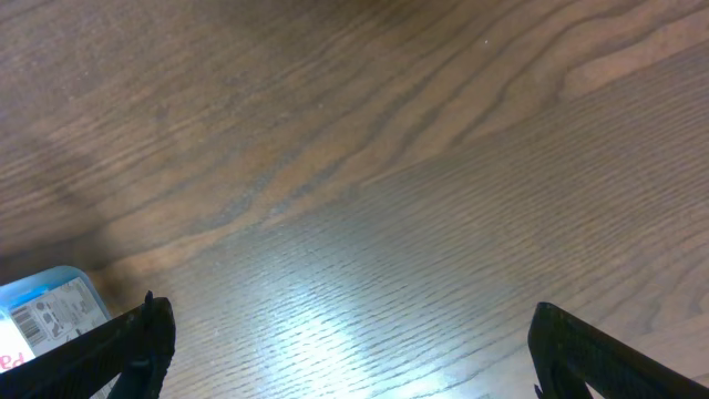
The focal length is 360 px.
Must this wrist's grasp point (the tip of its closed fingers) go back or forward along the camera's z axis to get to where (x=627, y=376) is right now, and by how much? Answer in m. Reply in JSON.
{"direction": "back", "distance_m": 0.032}

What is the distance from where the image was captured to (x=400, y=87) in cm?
23.9

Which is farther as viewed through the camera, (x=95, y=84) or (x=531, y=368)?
(x=531, y=368)

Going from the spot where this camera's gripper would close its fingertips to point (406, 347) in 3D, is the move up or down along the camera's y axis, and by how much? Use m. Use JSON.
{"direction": "down", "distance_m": 0.075}

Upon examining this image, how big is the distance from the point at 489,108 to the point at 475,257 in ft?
0.339

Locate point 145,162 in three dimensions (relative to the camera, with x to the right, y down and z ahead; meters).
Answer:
(-0.144, -0.025, 0.249)

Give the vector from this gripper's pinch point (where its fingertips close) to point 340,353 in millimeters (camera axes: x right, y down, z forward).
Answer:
(-8, 80, 170)

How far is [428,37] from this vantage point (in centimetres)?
23.4

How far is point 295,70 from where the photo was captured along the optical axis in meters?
0.239

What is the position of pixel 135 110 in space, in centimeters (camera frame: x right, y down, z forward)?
(-14.8, -6.0, 24.5)

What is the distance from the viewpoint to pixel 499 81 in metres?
0.237

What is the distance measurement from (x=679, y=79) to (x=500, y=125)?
0.120 meters

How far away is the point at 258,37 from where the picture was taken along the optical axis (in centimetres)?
23.7

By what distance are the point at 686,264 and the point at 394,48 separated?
0.254 metres

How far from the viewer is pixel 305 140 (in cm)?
24.5

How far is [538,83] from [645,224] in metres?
0.124

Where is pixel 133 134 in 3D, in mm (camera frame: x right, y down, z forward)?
(-151, -44, 247)

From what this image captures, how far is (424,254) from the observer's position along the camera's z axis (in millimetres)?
254

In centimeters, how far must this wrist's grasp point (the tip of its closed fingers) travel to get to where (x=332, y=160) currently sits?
16.4

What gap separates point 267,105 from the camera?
0.243 metres

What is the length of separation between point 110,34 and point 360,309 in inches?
10.04

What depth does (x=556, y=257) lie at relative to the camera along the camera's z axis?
0.252 meters

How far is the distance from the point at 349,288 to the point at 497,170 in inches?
5.22
